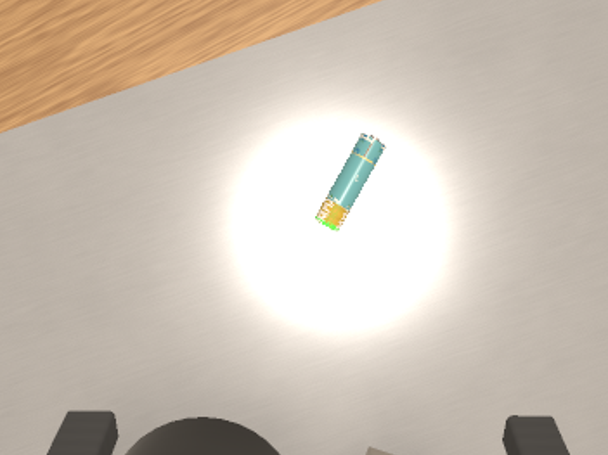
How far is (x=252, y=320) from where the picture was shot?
1.091 ft

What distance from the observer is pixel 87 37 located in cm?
32.3

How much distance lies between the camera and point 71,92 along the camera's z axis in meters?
0.325

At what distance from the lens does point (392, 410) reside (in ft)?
1.097

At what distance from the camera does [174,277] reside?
332mm

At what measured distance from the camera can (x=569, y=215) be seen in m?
0.323

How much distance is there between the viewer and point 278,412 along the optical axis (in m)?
0.336

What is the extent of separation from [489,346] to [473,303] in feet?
0.081

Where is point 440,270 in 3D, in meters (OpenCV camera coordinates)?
(0.072, 0.023, 0.327)

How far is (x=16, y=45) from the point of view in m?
0.324

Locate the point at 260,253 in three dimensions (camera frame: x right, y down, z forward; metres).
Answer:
(-0.022, 0.014, 0.329)

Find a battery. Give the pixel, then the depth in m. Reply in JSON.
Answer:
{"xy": [350, 182], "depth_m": 0.310}
